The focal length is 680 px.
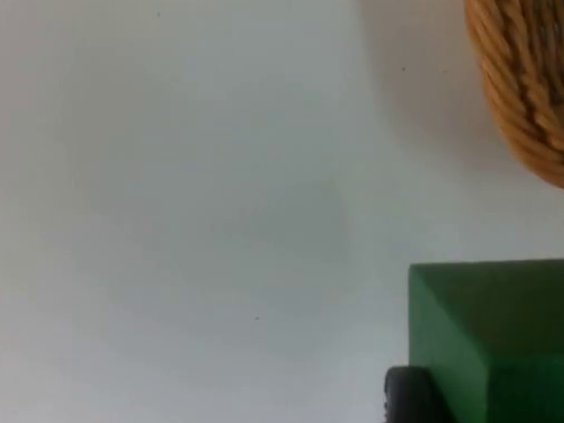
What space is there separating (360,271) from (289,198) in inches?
1.48

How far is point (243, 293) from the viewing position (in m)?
0.25

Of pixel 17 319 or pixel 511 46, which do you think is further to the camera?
pixel 17 319

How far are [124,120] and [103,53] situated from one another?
24 millimetres

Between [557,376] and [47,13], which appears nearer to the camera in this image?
[557,376]

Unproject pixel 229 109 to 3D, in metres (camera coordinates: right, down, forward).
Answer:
(-0.019, -0.037, 0.248)

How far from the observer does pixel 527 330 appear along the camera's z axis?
9.5cm

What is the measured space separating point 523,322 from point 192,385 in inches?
6.53

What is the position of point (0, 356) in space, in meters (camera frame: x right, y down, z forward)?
(-0.097, 0.050, 0.239)

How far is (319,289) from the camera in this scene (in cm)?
24.7

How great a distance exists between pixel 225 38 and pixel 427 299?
6.13 inches

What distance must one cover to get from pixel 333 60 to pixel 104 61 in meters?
0.08

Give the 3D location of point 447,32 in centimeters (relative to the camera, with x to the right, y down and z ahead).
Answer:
(6.2, -6.6, 25.4)

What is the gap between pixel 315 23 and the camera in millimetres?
251

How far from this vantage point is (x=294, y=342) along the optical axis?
24.6 cm

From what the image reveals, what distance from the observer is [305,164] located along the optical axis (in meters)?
0.25

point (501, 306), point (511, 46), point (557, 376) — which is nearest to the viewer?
point (557, 376)

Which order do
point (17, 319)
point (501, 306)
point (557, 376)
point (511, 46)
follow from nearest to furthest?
1. point (557, 376)
2. point (501, 306)
3. point (511, 46)
4. point (17, 319)

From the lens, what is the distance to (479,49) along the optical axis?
0.19 meters

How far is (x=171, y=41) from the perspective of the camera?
0.25 meters

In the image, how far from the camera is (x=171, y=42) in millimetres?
247

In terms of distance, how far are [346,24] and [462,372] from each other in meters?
0.18

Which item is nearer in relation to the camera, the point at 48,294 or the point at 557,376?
the point at 557,376
